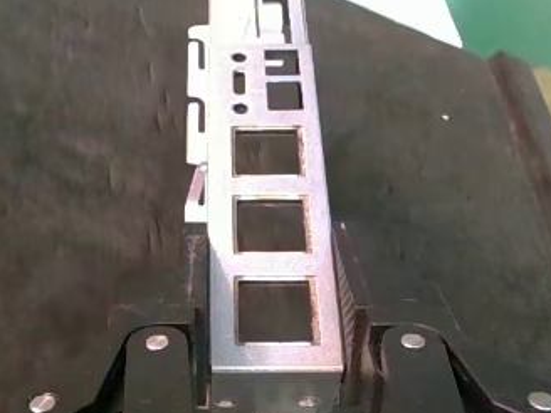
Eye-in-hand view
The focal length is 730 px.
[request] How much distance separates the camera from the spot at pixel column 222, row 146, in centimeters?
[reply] The camera is 16.6 cm from the spot at pixel column 222, row 146.
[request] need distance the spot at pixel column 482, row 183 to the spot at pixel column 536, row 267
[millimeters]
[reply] I get 42 mm.
